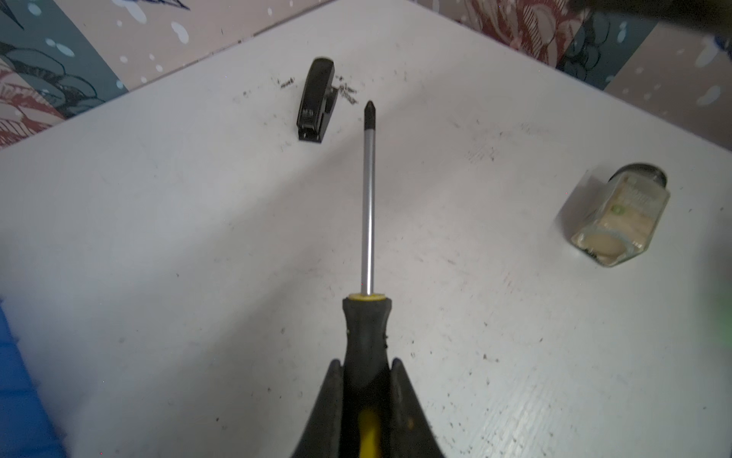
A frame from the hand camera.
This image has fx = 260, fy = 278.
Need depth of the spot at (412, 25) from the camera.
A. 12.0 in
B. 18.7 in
B.
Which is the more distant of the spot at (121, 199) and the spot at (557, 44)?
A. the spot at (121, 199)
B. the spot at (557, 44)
B.
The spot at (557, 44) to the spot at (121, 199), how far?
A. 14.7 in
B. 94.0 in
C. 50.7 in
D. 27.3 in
D.
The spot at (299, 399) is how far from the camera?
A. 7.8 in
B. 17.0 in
A.
